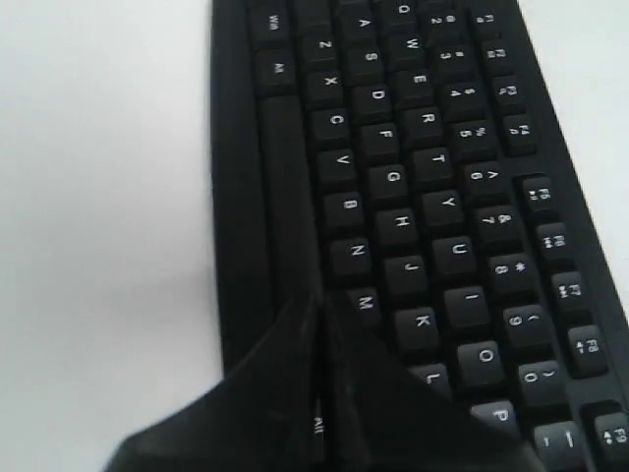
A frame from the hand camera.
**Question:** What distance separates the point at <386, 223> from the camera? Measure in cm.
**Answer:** About 18.5 cm.

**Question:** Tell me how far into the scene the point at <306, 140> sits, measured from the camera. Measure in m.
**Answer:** It's about 0.201 m away.

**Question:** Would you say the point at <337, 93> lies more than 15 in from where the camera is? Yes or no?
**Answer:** no

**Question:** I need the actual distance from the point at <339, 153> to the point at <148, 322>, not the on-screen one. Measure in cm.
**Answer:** That's roughly 9.8 cm.

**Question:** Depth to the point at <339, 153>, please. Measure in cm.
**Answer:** That's 19.6 cm.

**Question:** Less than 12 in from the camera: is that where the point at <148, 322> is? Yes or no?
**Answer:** yes

